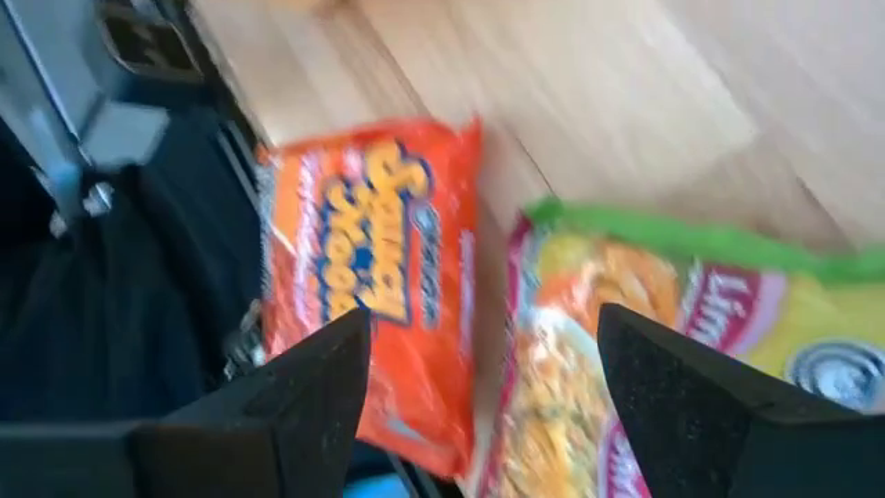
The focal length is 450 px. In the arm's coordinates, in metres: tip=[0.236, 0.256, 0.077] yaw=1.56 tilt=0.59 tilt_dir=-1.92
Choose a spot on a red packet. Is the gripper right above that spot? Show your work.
Red packet: at (368, 277)
Where the gripper would land: (561, 278)
Error right in the picture ≈ -0.084 m
Error up in the picture ≈ -0.010 m
Picture right, in the arm's axes = (cos(yaw), sin(yaw)) = (cos(1.56), sin(1.56)) = (0.011, 1.000)
Picture up, in the arm's axes = (-sin(yaw), cos(yaw)) = (-1.000, 0.011)
Move = error right × picture right + error up × picture up = -0.084 × (0.011, 1.000) + (-0.010) × (-1.000, 0.011) = (0.009, -0.084) m
Goal = tip + move = (0.236, 0.256) + (0.009, -0.084) = (0.245, 0.172) m
Length of the move = √(0.009² + (-0.084)²) = 0.084 m
Lined up (within 0.02 m)? 0.084 ≥ 0.02, so no
